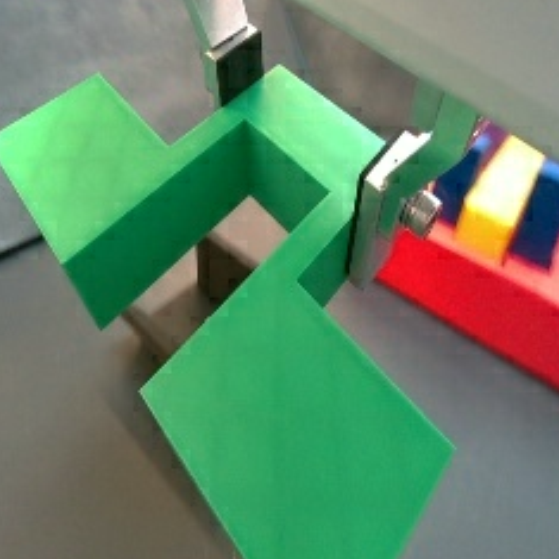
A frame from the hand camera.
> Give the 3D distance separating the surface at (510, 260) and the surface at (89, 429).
I'd say 33.1 centimeters.
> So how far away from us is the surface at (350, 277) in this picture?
It's 13.9 centimeters away.
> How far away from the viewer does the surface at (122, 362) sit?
Depth: 27.3 centimeters.
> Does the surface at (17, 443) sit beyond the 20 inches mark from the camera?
no
